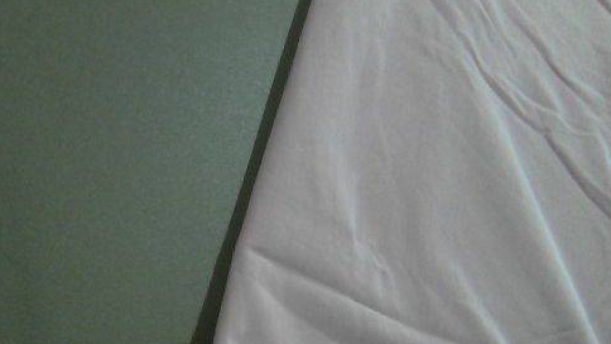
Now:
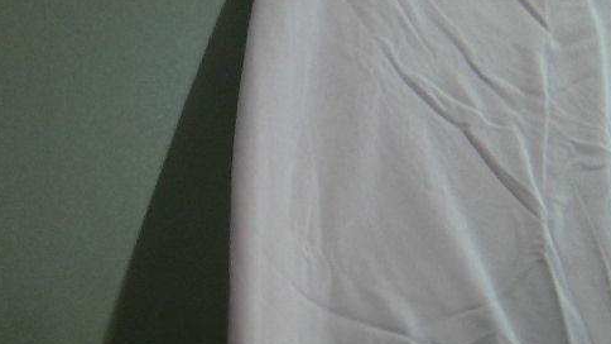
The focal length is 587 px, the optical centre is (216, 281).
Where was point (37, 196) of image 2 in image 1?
[102, 209]
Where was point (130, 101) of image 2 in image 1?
[200, 105]
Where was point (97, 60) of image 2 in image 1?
[165, 59]
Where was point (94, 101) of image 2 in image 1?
[162, 105]
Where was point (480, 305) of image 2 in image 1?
[571, 326]
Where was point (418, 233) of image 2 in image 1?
[504, 247]
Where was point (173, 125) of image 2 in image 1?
[245, 131]
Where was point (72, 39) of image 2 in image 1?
[138, 38]
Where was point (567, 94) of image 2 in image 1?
out of view
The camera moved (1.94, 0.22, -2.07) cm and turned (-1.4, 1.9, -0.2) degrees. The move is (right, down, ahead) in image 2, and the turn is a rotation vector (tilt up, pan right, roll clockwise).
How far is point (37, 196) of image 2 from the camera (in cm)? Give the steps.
Same point in image 1: (102, 209)
Lens distortion: small
Corrected for the turn = (102, 209) rotated by (1.4, -1.9, 0.2) degrees = (82, 193)
Disparity in x = 82 - 37 = 45 px
Pixels from centre = 82 - 216 = -134 px
Depth = (focal length * move right - pixels from centre * move ahead) / disparity = (587 * 1.94 - (-134) * (-2.07)) / 45 = (1138.78 - 277.38) / 45 = 861.4 / 45 = 19.1 cm
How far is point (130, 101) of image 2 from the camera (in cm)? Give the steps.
Same point in image 1: (200, 105)
Lens distortion: small
Corrected for the turn = (200, 105) rotated by (1.4, -1.9, 0.2) degrees = (181, 89)
Disparity in x = 181 - 130 = 51 px
Pixels from centre = 181 - 216 = -35 px
Depth = (focal length * move right - pixels from centre * move ahead) / disparity = (587 * 1.94 - (-35) * (-2.07)) / 51 = (1138.78 - 72.45) / 51 = 1066.33 / 51 = 20.9 cm
